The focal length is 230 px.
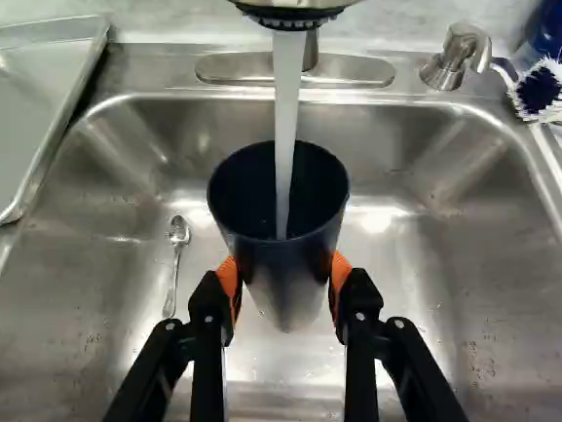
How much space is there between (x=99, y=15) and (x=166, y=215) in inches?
12.00

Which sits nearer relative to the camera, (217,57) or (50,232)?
(50,232)

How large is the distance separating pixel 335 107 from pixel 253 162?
8.11 inches

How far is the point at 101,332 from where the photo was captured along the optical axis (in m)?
0.32

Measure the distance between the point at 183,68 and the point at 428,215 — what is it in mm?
448

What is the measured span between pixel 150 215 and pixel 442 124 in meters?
0.47

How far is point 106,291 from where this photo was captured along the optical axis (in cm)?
32.5

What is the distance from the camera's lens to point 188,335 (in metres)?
0.12

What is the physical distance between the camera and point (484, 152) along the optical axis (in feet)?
0.98

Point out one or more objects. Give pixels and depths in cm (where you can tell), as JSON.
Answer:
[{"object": "spoon", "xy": [178, 247], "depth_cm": 41.7}, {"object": "shallow metal tray", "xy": [25, 117], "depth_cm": 27.0}, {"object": "short metal spout", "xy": [457, 57], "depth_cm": 27.7}, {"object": "dark blue cup", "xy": [282, 267]}, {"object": "metal sink", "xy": [430, 334], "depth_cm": 35.4}, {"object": "white-bristled brush", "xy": [544, 91], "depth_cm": 24.6}]

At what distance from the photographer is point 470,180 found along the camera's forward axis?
322mm

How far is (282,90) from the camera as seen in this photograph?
10.2 cm

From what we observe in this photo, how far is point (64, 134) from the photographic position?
0.850 ft

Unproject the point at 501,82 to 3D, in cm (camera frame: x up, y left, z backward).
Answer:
(17.5, -30.0, -31.0)

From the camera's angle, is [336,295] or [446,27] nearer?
[336,295]

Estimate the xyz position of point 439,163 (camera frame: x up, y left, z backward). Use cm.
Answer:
(7.1, -23.8, -34.6)

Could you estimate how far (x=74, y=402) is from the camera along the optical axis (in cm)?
25.8

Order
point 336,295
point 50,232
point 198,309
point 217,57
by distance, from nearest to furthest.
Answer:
point 198,309 → point 336,295 → point 50,232 → point 217,57
